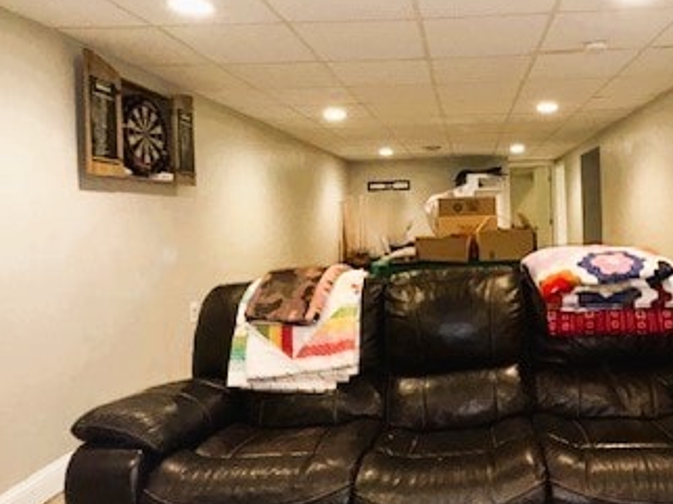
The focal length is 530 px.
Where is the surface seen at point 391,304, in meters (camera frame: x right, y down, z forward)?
(0.25, 0.21, 2.18)

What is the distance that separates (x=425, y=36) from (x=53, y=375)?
252 cm

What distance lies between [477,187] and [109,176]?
3578 millimetres

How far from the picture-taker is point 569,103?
4242 millimetres

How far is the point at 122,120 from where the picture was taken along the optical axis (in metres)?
3.40

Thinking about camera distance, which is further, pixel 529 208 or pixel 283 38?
pixel 529 208

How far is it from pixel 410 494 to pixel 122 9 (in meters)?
2.40

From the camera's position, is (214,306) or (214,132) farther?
(214,132)

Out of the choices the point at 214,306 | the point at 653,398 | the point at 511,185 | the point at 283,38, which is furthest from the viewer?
the point at 511,185

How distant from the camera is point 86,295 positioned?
128 inches

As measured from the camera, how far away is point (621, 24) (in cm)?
240

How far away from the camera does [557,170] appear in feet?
27.4

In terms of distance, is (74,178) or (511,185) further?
(511,185)

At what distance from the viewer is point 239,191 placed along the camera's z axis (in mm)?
5005

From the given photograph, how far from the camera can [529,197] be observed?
9301mm

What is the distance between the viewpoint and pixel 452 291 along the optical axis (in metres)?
2.12

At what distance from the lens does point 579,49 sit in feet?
9.27

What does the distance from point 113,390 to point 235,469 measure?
1911 millimetres

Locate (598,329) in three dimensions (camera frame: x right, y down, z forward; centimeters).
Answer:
(102, 30, 189)

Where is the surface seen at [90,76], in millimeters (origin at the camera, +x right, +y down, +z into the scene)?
(-1214, -940, 3147)

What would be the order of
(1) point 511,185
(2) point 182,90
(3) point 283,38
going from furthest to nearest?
(1) point 511,185, (2) point 182,90, (3) point 283,38

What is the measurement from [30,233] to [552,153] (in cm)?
671

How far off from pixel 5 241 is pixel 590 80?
11.5ft
